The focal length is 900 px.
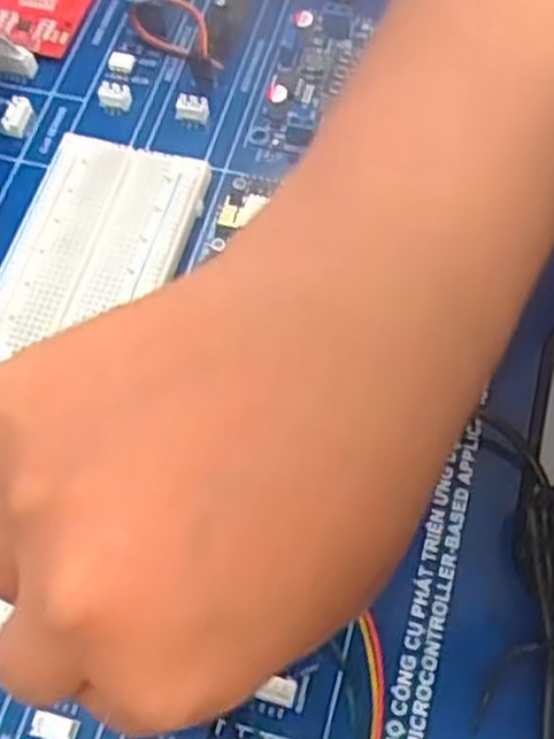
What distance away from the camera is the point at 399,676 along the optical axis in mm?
251

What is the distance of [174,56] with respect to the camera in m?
0.34

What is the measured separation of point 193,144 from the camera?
330 millimetres

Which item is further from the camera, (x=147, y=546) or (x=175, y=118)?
(x=175, y=118)

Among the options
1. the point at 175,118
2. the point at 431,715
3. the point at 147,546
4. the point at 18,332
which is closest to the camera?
the point at 147,546

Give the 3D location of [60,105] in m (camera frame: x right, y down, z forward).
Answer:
(-0.082, -0.100, 0.336)

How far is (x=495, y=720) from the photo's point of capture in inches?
9.66

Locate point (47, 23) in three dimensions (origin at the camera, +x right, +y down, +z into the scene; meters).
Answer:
(-0.090, -0.136, 0.348)

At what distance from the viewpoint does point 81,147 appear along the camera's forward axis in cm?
31.5

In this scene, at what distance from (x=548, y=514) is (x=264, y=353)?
0.421 ft

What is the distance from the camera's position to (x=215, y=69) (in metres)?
0.34

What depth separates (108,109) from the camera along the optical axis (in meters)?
0.33

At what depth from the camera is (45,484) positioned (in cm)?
15.9

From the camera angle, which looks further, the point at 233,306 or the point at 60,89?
the point at 60,89

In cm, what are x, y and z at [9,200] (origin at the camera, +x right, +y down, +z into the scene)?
(-9.6, -6.1, 32.3)

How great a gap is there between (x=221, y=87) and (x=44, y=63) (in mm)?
70

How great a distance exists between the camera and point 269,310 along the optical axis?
0.16m

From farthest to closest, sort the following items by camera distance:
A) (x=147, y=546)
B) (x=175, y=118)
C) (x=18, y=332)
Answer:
(x=175, y=118), (x=18, y=332), (x=147, y=546)

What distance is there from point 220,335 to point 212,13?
8.44 inches

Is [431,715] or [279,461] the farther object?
[431,715]

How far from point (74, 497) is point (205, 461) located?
0.02 meters

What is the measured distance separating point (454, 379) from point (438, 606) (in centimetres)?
11.3

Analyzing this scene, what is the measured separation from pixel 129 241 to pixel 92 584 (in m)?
0.17
